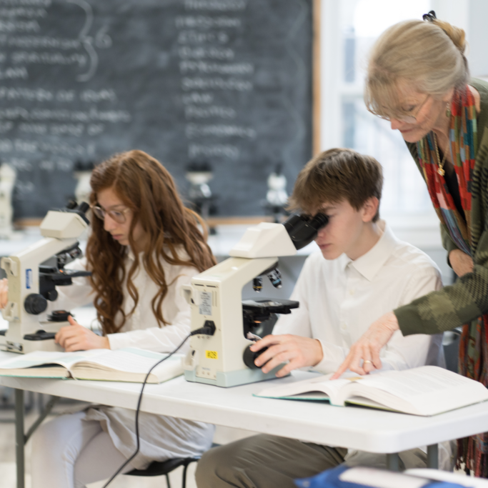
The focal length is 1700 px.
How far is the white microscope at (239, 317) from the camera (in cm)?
347.7
